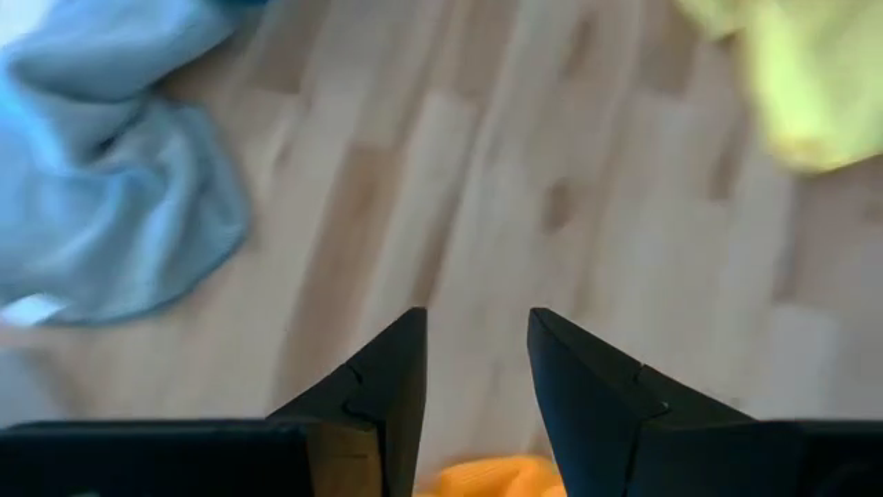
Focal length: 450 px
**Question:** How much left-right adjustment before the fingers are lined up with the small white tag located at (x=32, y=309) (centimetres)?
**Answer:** left: 27.3 cm

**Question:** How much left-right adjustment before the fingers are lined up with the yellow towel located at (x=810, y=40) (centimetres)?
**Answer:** right: 23.3 cm

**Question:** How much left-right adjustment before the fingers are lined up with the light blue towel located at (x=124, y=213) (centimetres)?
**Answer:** left: 21.9 cm

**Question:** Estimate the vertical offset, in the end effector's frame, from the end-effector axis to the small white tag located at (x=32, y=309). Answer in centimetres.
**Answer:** down: 7.5 cm

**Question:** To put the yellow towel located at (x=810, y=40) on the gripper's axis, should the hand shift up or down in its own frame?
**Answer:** up

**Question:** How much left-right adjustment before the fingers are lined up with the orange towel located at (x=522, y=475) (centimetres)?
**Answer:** right: 3.7 cm

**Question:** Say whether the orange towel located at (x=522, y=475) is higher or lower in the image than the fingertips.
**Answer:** lower

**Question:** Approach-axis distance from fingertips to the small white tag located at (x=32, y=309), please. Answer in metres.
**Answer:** 0.155 m

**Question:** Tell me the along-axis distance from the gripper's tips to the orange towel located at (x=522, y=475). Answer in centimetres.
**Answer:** 11.3 cm

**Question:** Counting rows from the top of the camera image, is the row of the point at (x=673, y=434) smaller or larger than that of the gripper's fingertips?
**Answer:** larger

